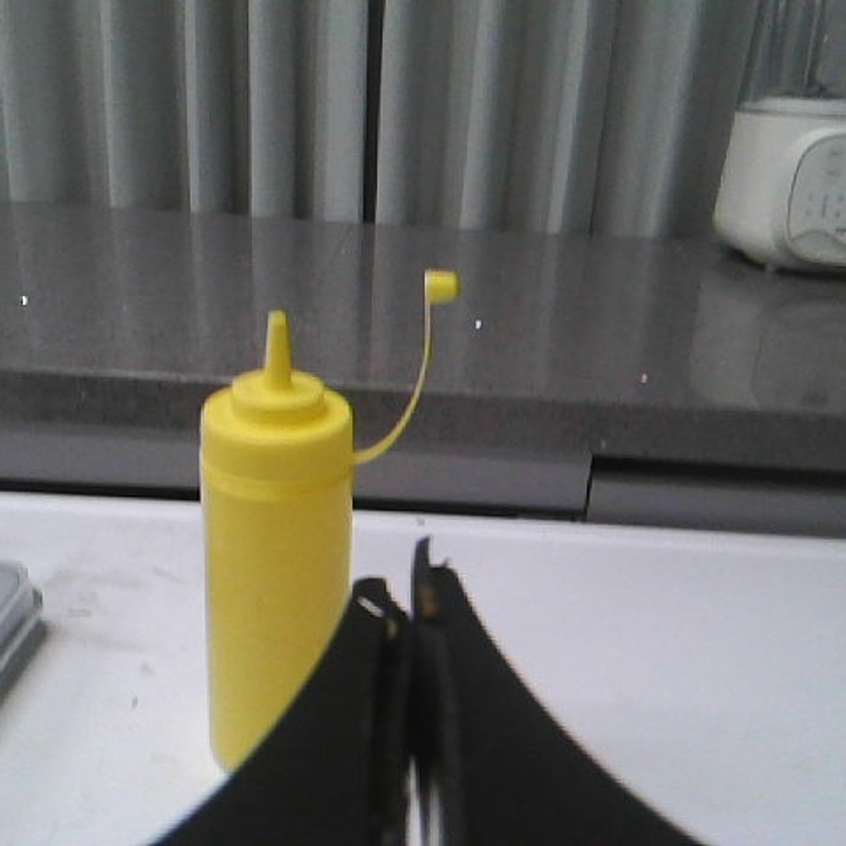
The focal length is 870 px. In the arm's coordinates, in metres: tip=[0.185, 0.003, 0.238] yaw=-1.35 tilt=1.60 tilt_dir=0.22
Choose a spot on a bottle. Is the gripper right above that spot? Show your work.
Bottle: at (277, 430)
Spot straight below the gripper: below the image
Error right in the image: about -0.047 m
Error up in the image: about 0.215 m
Image right, in the arm's axes = (cos(yaw), sin(yaw)) = (cos(-1.35), sin(-1.35)) = (0.219, -0.976)
Image up, in the arm's axes = (-sin(yaw), cos(yaw)) = (0.976, 0.219)
Move = error right * image right + error up * image up = -0.047 * (0.219, -0.976) + 0.215 * (0.976, 0.219) = (0.200, 0.093) m
Goal = tip + move = (0.185, 0.003) + (0.200, 0.093) = (0.385, 0.096) m
Length of the move = sqrt(0.200^2 + 0.093^2) = 0.221 m
Lined up (within 0.02 m)? 0.221 >= 0.02, so no
